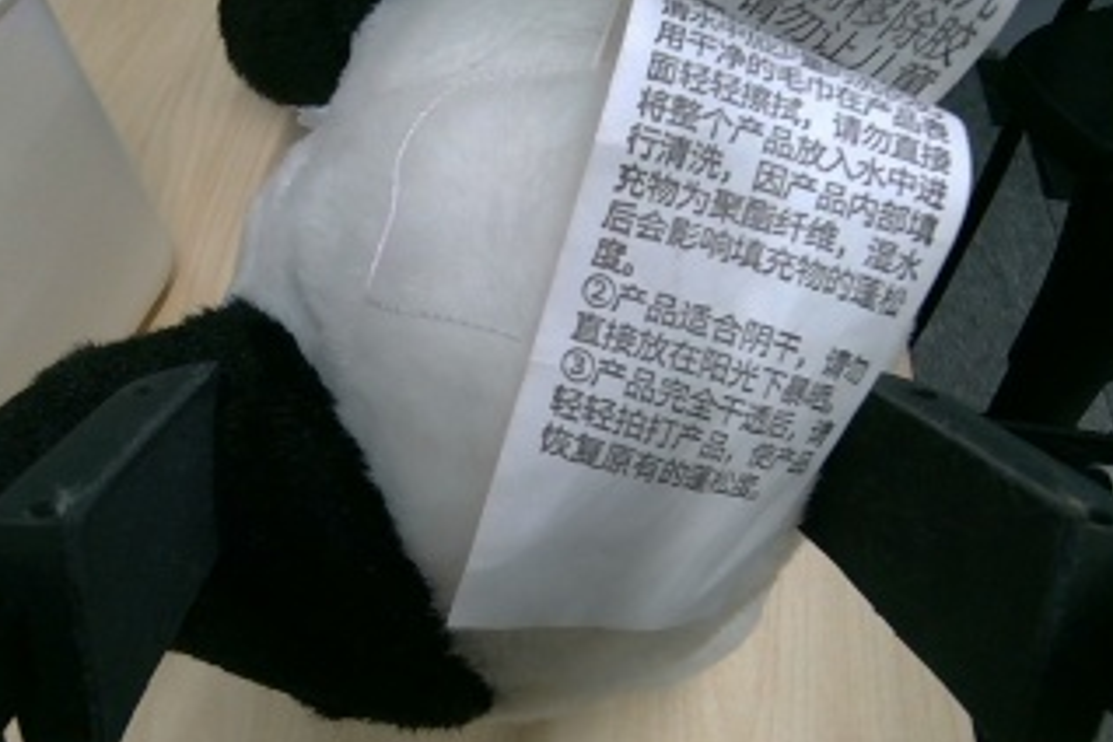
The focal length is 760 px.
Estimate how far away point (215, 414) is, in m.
0.10
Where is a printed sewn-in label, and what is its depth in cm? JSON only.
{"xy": [775, 187], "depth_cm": 9.3}
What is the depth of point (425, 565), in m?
0.12
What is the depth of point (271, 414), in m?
0.11
